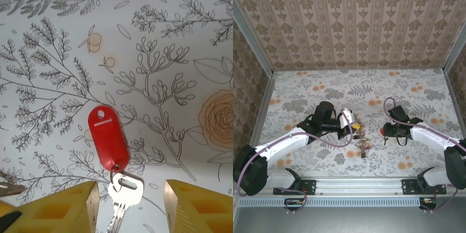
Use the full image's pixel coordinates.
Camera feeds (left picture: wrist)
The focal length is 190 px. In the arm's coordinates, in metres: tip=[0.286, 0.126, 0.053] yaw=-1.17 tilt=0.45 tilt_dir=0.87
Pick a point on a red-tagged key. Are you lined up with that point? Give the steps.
Red-tagged key: at (110, 140)
Spot straight below the gripper: (143, 164)
Gap right in the picture ≈ -0.023 m
Gap up in the picture ≈ 0.016 m
Picture right, in the arm's axes = (cos(yaw), sin(yaw)) = (cos(-1.17), sin(-1.17)) = (0.390, -0.921)
Picture up, in the arm's axes = (-sin(yaw), cos(yaw)) = (0.921, 0.390)
Move = gap right × picture right + gap up × picture up = -0.023 × (0.390, -0.921) + 0.016 × (0.921, 0.390) = (0.006, 0.027) m
Target = tip + move = (0.286, 0.126) + (0.006, 0.027) = (0.292, 0.153) m
Distance to move = √(0.006² + 0.027²) = 0.028 m
Lined up (within 0.02 m)? 0.028 ≥ 0.02, so no
